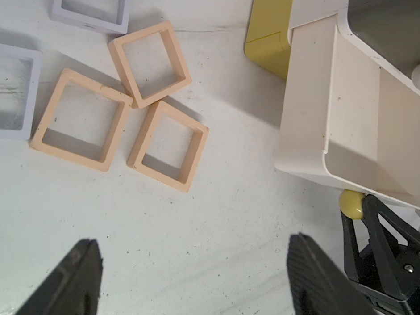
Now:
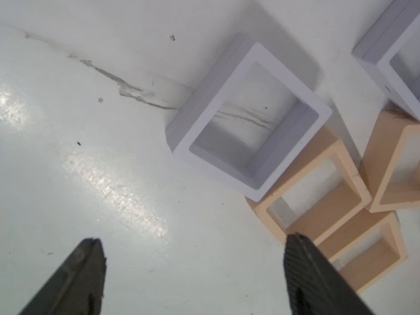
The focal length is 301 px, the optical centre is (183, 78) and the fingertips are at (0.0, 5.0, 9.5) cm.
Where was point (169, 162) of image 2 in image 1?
out of view
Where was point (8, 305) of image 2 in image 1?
out of view
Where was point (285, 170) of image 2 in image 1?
[36, 108]
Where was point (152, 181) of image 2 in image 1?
out of view
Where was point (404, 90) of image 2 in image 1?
[99, 22]
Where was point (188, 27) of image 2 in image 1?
out of view
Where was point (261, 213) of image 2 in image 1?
[40, 146]
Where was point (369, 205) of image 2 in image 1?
[134, 103]
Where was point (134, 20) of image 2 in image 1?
out of view
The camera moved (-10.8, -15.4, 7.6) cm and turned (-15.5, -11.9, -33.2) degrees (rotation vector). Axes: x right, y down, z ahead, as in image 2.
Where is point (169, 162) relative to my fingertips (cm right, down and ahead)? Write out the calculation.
Same point in image 1: out of view, so can't triangulate
Depth by eye ~ 18.2 cm
Right of the camera ~ -0.9 cm
Down from the camera ~ 4.8 cm
From the fingertips = (right, down, depth) - fingertips = (-0.9, 4.8, 18.2) - (0.0, 5.0, 9.5) = (-0.9, -0.2, 8.7) cm
Is that point where the fingertips would close? no
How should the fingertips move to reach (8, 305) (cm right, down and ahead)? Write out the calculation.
Same point in image 1: out of view, so can't triangulate
Depth by eye ~ 18.8 cm
Right of the camera ~ -11.0 cm
Down from the camera ~ 13.4 cm
From the fingertips = (right, down, depth) - fingertips = (-11.0, 13.4, 18.8) - (0.0, 5.0, 9.5) = (-11.0, 8.4, 9.3) cm
Is that point where the fingertips would close? no
